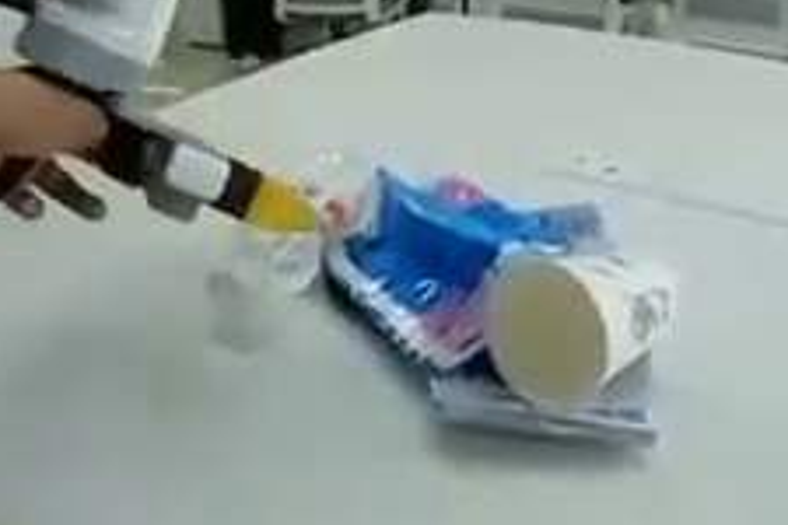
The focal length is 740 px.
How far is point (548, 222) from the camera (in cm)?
49.4
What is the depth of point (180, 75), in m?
3.835
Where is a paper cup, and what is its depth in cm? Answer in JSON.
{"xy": [572, 316], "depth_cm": 31.9}
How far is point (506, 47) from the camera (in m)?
1.051
